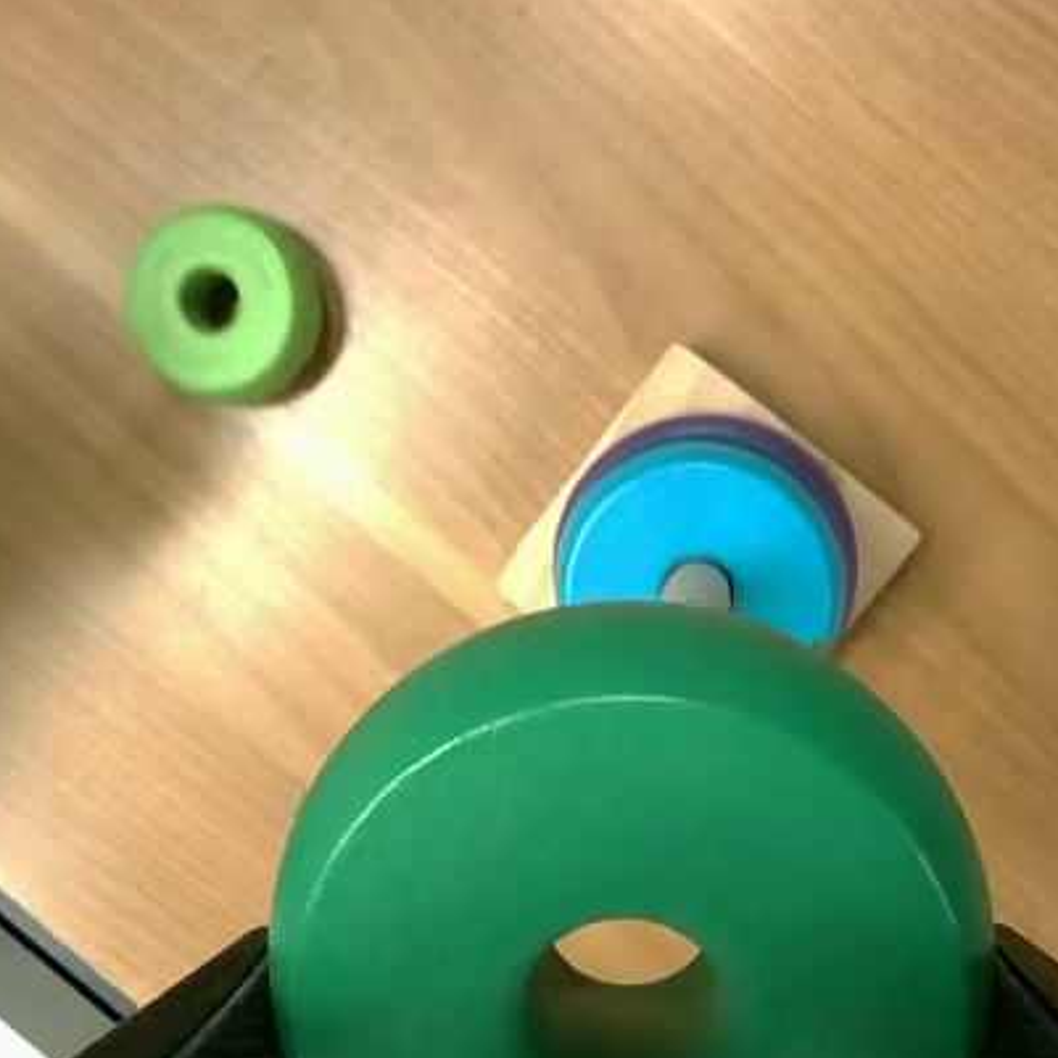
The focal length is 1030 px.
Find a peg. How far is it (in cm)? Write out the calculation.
Pixel: (697, 581)
Opposite edges: (666, 577), (731, 588)
Apparent size = sqrt((731 - 666)**2 + (588 - 577)**2) = 66 px
True size ~ 1.4 cm
Distance from the camera = focal length * true size / apparent size = 1030 * 1.4 / 66 = 21.8 cm
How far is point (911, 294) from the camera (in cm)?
28.0
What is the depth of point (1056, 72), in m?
0.267
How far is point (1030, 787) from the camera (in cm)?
30.0
